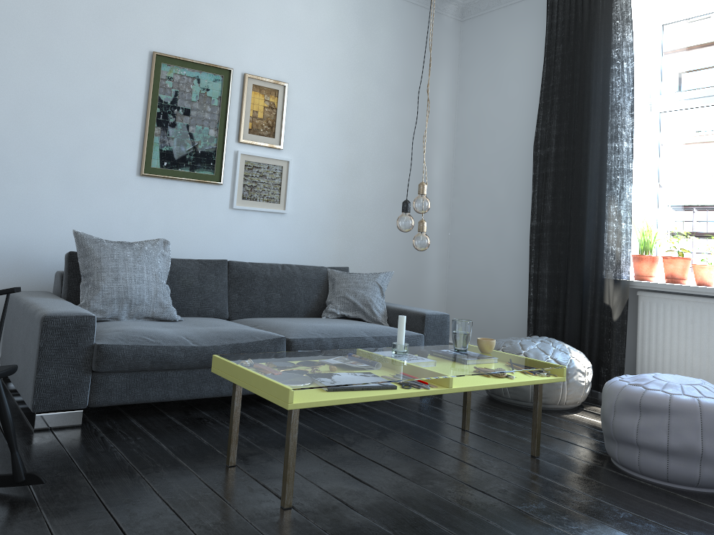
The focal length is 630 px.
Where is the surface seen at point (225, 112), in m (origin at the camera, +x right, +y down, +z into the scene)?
(-0.91, -1.07, 4.30)

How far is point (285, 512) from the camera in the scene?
2128 mm

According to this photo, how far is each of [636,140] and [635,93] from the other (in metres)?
0.34

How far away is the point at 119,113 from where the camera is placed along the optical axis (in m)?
3.91

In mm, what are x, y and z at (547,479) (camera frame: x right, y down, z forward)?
(751, 828, 2611)

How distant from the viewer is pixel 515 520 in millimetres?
2201

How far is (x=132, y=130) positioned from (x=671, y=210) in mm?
3737

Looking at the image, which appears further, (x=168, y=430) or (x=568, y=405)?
(x=568, y=405)

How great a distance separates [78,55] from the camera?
147 inches

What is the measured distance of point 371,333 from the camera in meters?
3.74

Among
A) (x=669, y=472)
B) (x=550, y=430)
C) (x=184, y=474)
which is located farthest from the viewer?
(x=550, y=430)

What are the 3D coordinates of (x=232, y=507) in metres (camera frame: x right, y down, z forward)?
(-0.40, 0.76, 2.14)

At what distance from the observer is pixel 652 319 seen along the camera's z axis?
414cm

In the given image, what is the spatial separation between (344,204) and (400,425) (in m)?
2.15

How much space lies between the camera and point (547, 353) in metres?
3.77

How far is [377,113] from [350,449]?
3.05 metres

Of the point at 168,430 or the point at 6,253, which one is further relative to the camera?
the point at 6,253

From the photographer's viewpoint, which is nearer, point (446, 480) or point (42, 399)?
point (446, 480)

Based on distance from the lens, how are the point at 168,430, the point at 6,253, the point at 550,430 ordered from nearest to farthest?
the point at 168,430 < the point at 550,430 < the point at 6,253

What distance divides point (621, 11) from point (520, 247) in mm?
1860

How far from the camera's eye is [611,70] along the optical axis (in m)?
4.21

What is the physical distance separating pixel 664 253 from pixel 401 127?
2228 millimetres

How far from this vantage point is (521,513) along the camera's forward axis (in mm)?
2263
